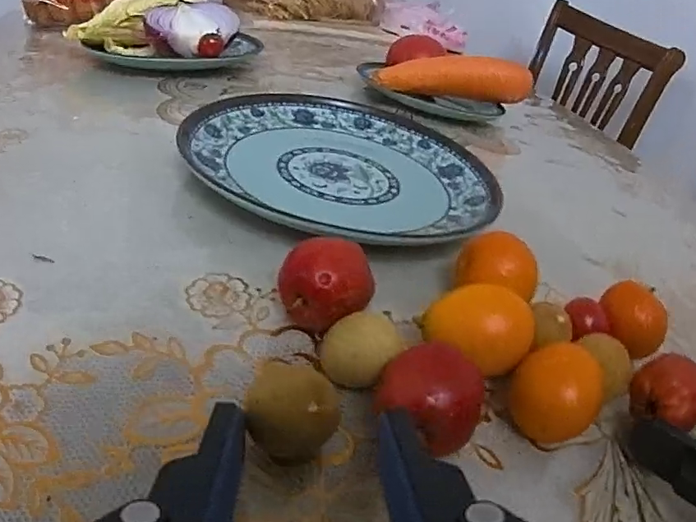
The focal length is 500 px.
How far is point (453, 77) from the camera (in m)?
0.395
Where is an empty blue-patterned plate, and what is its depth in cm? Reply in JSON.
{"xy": [245, 156], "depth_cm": 26.2}
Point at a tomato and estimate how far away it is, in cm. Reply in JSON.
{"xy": [211, 44], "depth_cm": 36.8}
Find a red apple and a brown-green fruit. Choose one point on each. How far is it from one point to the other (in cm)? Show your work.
Red apple: at (668, 390), depth ≈ 13.5 cm
Brown-green fruit: at (294, 415), depth ≈ 11.7 cm
Gap in the image plane ≈ 12.6 cm
Depth gap = 13.5 − 11.7 = 1.8 cm
Straight-line distance = √(gap in the image plane² + depth gap²) = √(12.6² + 1.8²) = 12.7 cm
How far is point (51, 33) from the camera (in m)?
0.493
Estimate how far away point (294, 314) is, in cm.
16.6
